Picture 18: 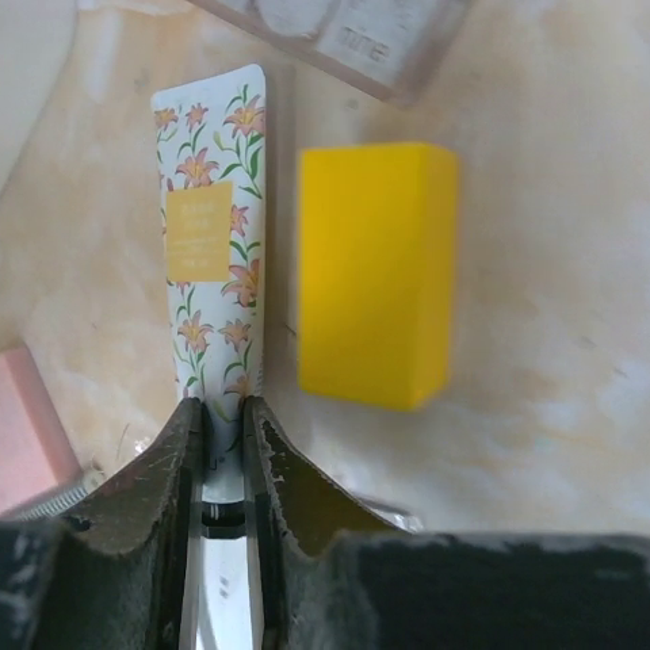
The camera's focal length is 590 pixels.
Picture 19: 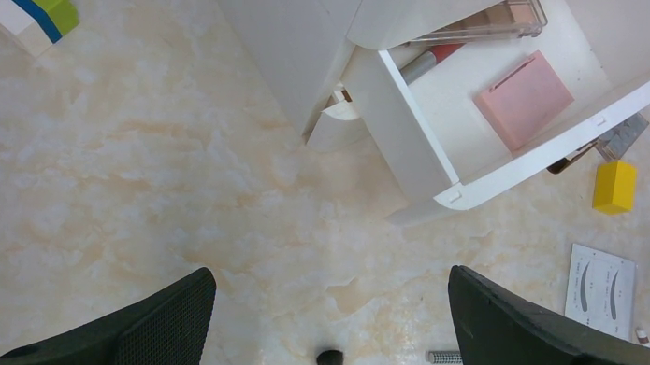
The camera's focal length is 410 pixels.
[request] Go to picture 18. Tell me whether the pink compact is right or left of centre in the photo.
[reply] Left
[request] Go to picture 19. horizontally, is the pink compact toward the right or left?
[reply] Right
